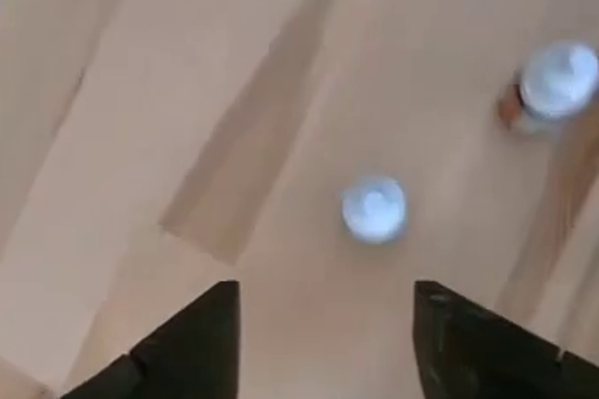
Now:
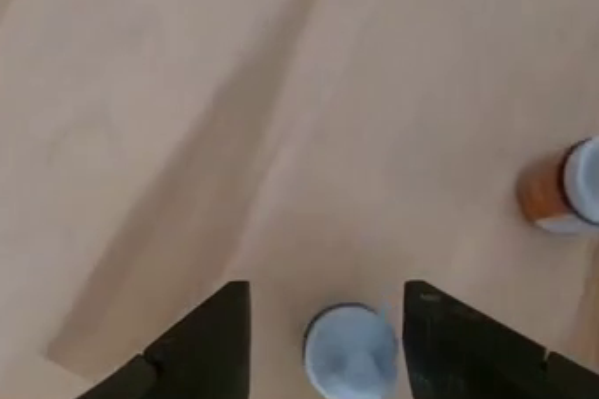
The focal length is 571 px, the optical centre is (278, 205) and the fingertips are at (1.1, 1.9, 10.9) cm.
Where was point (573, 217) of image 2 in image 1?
[530, 116]
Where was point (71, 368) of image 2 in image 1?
[179, 239]
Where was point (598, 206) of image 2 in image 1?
[544, 106]
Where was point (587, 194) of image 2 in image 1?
[532, 96]
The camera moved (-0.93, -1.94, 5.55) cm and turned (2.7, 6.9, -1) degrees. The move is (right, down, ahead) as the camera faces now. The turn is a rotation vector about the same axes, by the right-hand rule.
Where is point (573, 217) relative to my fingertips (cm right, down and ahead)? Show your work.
Match in image 1: (530, 116)
Lens distortion: small
Corrected for the turn = (530, 116) rotated by (-2.7, -6.9, 1) degrees = (452, 150)
Shift in x = 452 - 573 = -121 px
Pixels from centre = 452 - 278 = 174 px
Depth = (focal length * move right - pixels from centre * move ahead) / shift = (571 * (-0.93) - 174 * 5.55) / (-121) = (-531.03 - 965.7) / (-121) = -1496.73 / (-121) = 12.4 cm
Right of the camera = (x - centre x) * depth / focal length = (573 - 278) * 12.4 / 571 = 6.4 cm
Down from the camera = (y - centre y) * depth / focal length = (217 - 205) * 12.4 / 571 = 0.3 cm
Offset = (right, down, depth) - fingertips = (6.4, 0.3, 12.4) - (1.1, 1.9, 10.9) = (5.3, -1.6, 1.5) cm
Between the fingers? no
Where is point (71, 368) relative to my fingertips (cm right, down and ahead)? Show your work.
Match in image 1: (179, 239)
Lens distortion: small
Corrected for the turn = (179, 239) rotated by (-2.7, -6.9, 1) degrees = (105, 265)
Shift in y = 265 - 368 = -103 px
Pixels from centre = 265 - 205 = 60 px
Depth = (focal length * move down - pixels from centre * move ahead) / shift = (571 * (-1.94) - 60 * 5.55) / (-103) = (-1107.74 - 333) / (-103) = -1440.74 / (-103) = 14.0 cm
Right of the camera = (x - centre x) * depth / focal length = (71 - 278) * 14.0 / 571 = -5.1 cm
Down from the camera = (y - centre y) * depth / focal length = (368 - 205) * 14.0 / 571 = 4.0 cm
Offset = (right, down, depth) - fingertips = (-5.1, 4.0, 14.0) - (1.1, 1.9, 10.9) = (-6.2, 2.1, 3.1) cm
Between the fingers? no
